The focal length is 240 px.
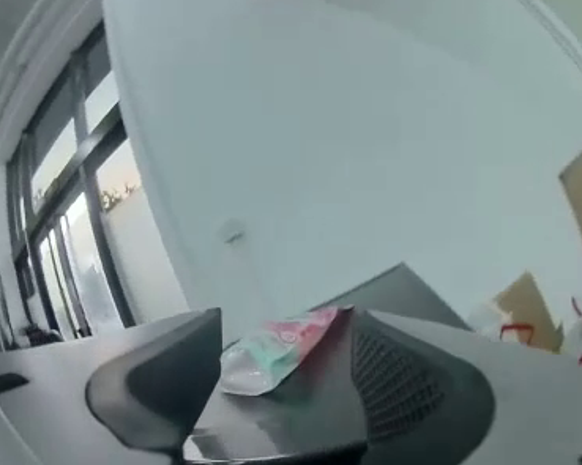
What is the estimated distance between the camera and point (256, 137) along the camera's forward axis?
1054 millimetres

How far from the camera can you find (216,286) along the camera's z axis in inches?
44.59

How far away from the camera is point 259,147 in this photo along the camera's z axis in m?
1.051

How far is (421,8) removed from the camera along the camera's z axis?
818mm

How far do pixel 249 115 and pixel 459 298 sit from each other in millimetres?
1227

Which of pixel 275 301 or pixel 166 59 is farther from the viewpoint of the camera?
pixel 166 59

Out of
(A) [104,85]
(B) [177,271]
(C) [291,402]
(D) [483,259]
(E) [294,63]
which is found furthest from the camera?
(A) [104,85]

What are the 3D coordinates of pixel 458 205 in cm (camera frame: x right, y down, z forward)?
(67.0, -8.7, 85.9)

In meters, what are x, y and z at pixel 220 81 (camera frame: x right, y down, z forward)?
(-0.381, -0.807, 1.095)

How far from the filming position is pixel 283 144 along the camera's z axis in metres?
1.023

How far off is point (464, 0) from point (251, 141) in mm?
1394

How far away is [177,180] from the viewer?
117.7 cm

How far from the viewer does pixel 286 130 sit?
3.336 ft

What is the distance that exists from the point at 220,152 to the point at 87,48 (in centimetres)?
340.1

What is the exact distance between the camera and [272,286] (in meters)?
1.060

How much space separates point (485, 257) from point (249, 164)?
3.551 ft

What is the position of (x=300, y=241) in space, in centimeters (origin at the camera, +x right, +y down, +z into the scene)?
(4.0, 4.1, 102.1)

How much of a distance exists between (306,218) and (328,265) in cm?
21.6

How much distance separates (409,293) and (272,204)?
2.367 feet

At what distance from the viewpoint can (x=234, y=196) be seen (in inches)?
42.96

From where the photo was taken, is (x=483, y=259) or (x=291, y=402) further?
(x=483, y=259)

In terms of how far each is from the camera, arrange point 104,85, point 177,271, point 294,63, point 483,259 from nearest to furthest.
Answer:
point 483,259 → point 294,63 → point 177,271 → point 104,85

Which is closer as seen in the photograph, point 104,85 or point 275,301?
point 275,301
